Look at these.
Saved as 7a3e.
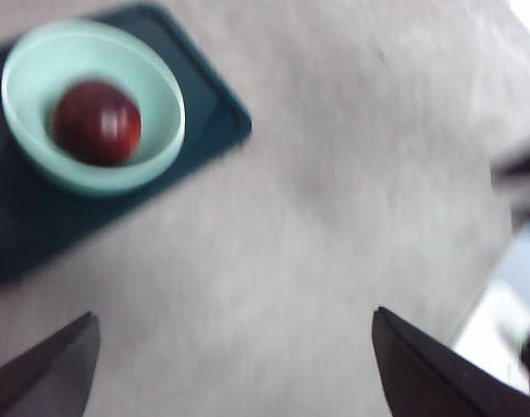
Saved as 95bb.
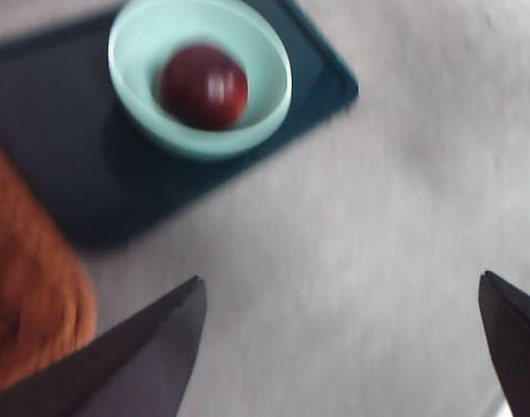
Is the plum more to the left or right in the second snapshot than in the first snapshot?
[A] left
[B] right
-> [B]
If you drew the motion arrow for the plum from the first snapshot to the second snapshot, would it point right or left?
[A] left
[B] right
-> [B]
